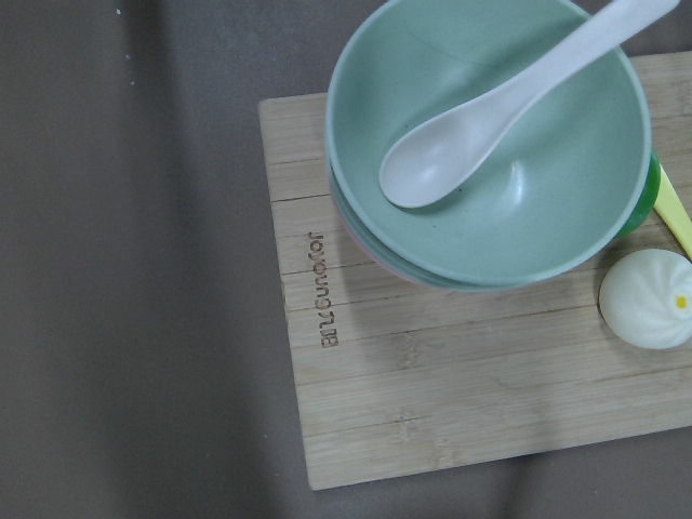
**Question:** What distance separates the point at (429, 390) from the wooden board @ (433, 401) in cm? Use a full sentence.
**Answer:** A straight line from the point at (429, 390) to the wooden board @ (433, 401) would be 0.7cm long.

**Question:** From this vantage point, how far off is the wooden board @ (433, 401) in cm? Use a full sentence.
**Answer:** The depth at the wooden board @ (433, 401) is 30.4cm.

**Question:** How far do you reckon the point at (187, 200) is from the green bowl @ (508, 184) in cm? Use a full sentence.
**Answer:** The segment joining the point at (187, 200) and the green bowl @ (508, 184) has a length of 19.0cm.

